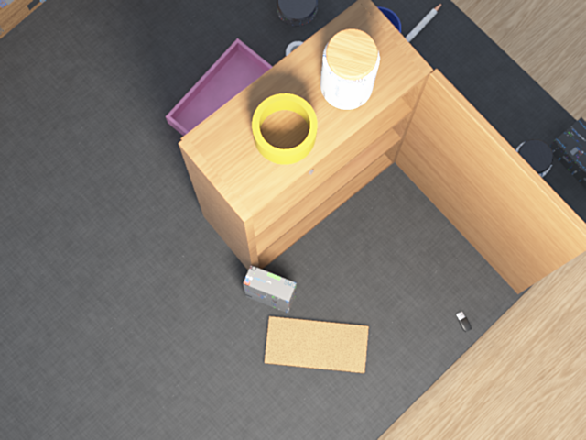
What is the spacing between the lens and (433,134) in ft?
5.977

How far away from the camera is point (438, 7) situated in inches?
86.86

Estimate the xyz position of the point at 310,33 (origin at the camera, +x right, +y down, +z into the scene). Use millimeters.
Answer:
(37, -386, 2202)

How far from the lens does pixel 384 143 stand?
1962 mm

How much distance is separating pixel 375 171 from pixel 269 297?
1.175 feet

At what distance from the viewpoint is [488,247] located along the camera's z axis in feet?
6.652

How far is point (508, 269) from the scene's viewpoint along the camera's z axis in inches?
79.59

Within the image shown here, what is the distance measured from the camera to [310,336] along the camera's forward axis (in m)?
2.050

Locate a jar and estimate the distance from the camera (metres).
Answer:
(349,68), 1.486 metres

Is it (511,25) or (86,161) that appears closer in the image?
(86,161)

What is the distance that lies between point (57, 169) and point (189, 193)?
10.65 inches

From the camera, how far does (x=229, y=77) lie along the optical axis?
217.7 cm

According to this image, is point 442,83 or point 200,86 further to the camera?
point 200,86

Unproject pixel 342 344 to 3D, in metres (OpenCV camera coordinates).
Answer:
(0.096, 0.239, 2.048)

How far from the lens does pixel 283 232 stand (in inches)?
75.81

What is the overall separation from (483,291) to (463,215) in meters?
0.176

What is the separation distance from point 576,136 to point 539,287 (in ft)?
2.389

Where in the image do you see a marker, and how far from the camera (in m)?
[422, 23], 2.196 m

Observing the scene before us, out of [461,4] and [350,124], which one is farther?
[461,4]
